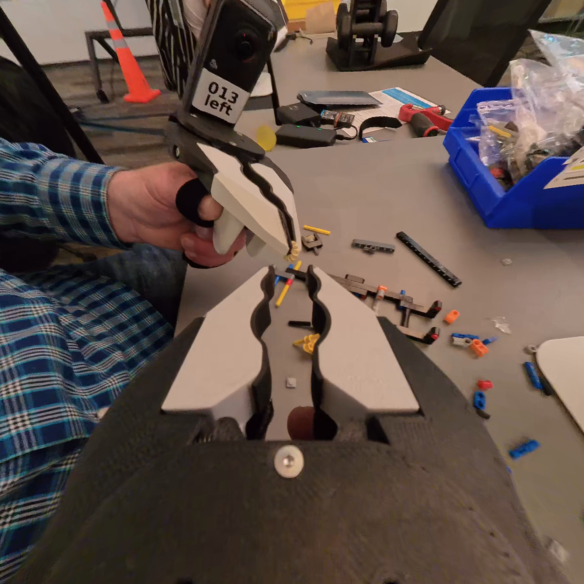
### Looking at this photo, what's the depth of the surface at (85,23) (mm)? Return JSON.
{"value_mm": 3294}

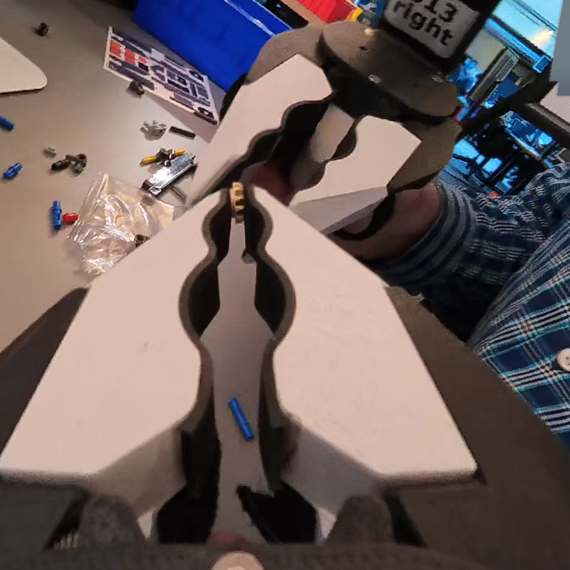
### Looking at this photo, what's the depth of the surface at (317,302) (mm)? Return JSON.
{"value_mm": 93}

